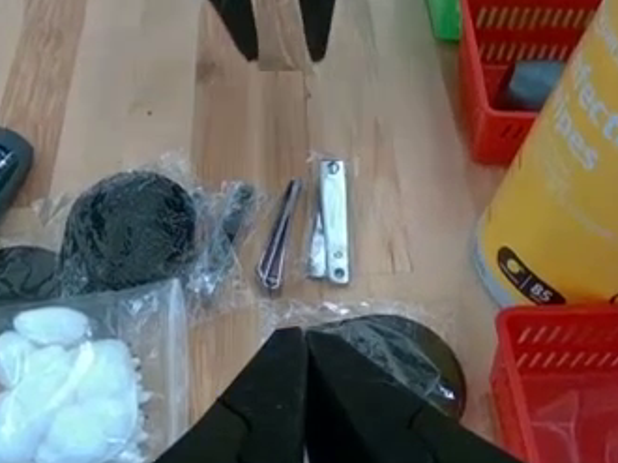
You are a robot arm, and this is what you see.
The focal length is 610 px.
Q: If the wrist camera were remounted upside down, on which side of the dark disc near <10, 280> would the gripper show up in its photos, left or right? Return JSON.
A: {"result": "left"}
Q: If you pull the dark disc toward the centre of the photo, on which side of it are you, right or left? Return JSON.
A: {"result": "right"}
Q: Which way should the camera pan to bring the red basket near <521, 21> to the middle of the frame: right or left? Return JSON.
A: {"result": "right"}
